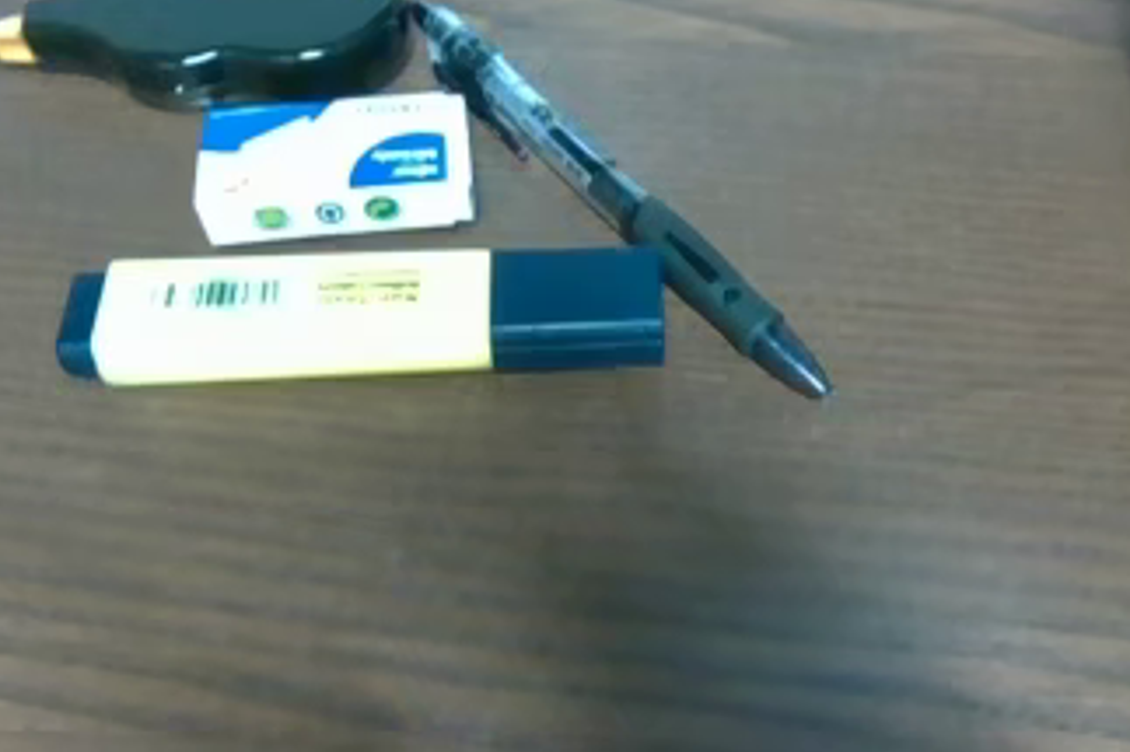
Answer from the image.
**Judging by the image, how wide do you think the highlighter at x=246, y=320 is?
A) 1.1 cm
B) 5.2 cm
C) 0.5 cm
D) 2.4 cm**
D

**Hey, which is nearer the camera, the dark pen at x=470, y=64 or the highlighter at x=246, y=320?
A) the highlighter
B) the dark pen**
A

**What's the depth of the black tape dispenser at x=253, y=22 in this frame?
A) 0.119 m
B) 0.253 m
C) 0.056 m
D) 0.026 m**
B

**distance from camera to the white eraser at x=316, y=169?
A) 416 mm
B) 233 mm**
B

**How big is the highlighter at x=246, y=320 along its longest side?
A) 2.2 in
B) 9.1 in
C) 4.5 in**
C

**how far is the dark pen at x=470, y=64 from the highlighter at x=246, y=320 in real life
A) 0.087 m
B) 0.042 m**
A

